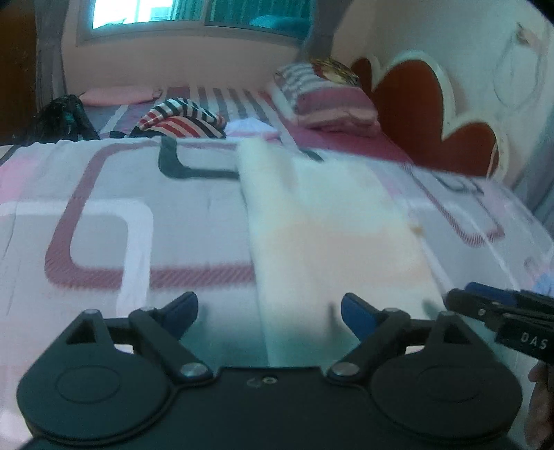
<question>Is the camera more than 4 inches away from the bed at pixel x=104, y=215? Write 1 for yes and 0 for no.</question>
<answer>1</answer>
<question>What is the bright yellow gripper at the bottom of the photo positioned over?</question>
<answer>The gripper is black, not yellow, and it is over a bed with a pale cloth on it.</answer>
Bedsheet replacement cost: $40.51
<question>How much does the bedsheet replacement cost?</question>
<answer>The bedsheet replacement costs $40.51.</answer>
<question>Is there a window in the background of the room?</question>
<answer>Yes, there is.</answer>
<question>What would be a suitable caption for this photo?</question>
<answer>A black gripper reaches over a pale cloth laid on a patterned bed in a bedroom.</answer>
